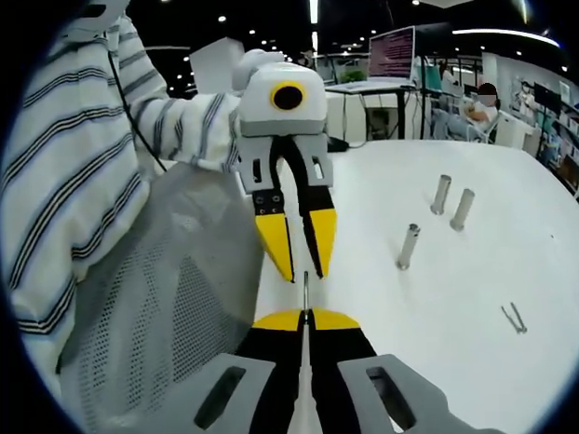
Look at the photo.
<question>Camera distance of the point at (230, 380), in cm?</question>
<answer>5 centimeters.</answer>
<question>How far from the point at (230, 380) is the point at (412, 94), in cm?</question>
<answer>219 centimeters.</answer>
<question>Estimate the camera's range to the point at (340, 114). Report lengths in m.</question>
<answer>1.73 meters.</answer>
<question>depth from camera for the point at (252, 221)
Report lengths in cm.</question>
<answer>31 centimeters.</answer>
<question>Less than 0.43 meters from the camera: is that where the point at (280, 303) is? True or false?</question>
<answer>True.</answer>
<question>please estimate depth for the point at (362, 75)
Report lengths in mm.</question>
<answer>2278 millimeters.</answer>
